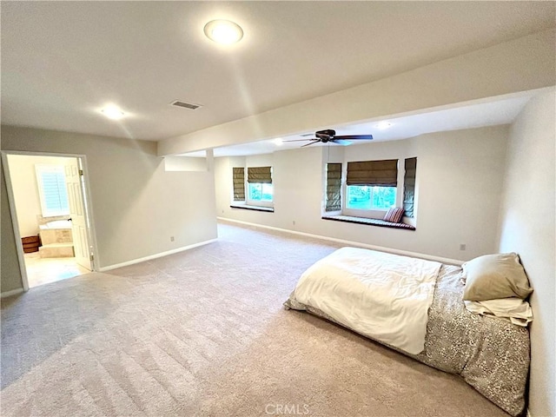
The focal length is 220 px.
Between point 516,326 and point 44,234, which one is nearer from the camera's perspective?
point 516,326

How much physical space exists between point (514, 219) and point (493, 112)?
1.40m

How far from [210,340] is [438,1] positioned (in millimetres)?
2987

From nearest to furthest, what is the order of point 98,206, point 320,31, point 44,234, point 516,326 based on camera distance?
point 320,31 → point 516,326 → point 98,206 → point 44,234

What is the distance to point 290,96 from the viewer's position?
7.71ft

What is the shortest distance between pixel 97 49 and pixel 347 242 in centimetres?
526

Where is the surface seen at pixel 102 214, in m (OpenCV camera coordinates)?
(-3.17, 0.10, 4.04)

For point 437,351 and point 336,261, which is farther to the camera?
point 336,261

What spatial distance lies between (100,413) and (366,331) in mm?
2169

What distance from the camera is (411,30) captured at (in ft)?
4.30

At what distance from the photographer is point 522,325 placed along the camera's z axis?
1619 millimetres

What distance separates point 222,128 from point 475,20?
9.57ft

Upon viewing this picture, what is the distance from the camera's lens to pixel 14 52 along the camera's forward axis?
4.62 ft

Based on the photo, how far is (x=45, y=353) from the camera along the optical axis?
6.97 feet

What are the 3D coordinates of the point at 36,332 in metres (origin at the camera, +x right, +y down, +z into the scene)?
(-2.61, 1.34, 2.43)

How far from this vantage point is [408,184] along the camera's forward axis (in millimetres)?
4977

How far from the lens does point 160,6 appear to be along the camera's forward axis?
42.5 inches

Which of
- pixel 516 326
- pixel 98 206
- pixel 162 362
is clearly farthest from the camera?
pixel 98 206

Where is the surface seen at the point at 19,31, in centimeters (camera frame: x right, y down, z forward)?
(-141, -96, 122)

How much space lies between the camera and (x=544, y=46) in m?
1.36

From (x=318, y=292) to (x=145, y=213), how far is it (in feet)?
12.7

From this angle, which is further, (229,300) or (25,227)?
(25,227)

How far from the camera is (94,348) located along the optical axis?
217cm
